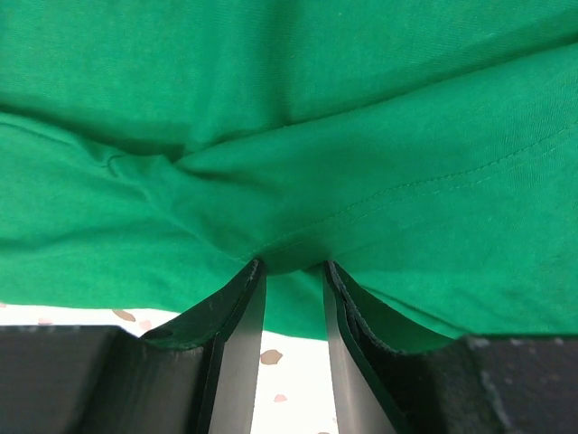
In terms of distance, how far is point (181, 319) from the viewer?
8.3 centimetres

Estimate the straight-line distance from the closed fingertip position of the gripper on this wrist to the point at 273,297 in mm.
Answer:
27

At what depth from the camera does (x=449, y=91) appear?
119mm

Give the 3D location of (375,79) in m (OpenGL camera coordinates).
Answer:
(0.027, 0.050, -0.122)

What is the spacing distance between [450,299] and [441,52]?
107 mm

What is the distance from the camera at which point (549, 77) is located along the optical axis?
11.3 cm

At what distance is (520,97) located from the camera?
4.64 inches

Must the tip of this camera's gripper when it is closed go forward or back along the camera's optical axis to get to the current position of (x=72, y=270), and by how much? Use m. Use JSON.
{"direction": "forward", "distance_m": 0.021}

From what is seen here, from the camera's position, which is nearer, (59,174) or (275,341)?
(59,174)

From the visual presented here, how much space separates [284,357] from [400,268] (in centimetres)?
9.0

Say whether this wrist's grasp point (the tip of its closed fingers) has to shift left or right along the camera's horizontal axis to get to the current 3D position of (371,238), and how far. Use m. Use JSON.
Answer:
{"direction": "right", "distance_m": 0.034}

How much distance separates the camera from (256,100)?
0.410 feet

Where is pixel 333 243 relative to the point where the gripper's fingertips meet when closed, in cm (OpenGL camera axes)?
(1.7, 0.9, -0.3)

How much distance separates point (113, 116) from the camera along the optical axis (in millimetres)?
135

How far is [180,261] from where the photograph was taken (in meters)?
0.16

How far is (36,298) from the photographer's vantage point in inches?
7.22

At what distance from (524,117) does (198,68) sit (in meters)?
0.11

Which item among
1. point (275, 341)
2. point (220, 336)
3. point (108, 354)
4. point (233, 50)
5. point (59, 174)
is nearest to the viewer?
point (108, 354)

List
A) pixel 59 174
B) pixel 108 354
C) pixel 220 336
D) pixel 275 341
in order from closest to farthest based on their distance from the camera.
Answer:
pixel 108 354, pixel 220 336, pixel 59 174, pixel 275 341

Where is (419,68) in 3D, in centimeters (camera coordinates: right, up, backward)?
(4.2, 5.2, -11.9)

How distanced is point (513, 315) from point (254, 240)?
0.420 feet

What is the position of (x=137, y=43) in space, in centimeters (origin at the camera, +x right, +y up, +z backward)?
(-5.4, 6.1, -12.0)

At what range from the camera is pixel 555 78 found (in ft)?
0.37

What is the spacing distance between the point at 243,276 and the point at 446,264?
0.09 metres

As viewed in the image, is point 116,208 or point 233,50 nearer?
point 233,50

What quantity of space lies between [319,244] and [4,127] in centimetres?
13.2
